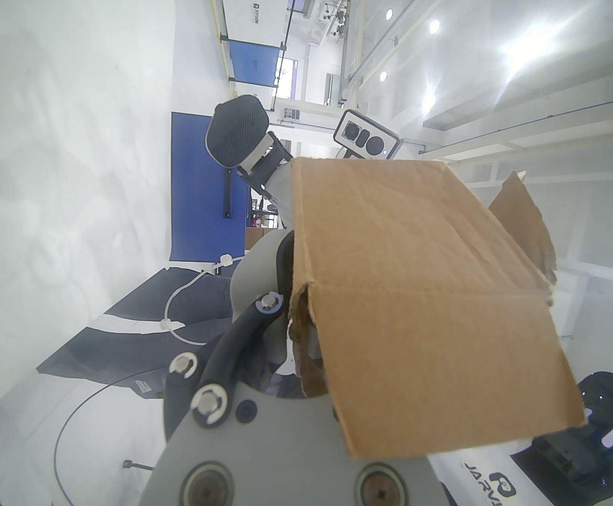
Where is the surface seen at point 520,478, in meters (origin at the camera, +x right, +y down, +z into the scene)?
(0.300, 0.304, 0.260)

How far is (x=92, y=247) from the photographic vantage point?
0.929 ft

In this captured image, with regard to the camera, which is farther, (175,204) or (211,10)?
(211,10)

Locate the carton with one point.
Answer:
[416, 296]

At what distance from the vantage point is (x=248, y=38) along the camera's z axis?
3.640 meters

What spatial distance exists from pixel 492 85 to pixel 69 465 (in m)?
6.707

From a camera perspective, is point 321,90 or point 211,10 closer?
point 211,10

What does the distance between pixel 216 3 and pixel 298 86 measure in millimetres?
3519

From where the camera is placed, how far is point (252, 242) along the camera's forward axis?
2.758ft

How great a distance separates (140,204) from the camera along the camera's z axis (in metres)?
0.404

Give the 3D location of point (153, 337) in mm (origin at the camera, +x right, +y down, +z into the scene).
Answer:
(-455, 265, 706)

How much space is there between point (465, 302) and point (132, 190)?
46.7 cm

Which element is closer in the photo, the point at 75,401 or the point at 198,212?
the point at 198,212

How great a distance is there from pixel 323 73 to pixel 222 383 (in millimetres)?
7853

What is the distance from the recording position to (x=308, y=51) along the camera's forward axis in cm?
586.5

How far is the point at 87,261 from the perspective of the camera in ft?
0.901

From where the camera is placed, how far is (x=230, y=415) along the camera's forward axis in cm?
6.0

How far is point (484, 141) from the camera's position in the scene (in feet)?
14.049
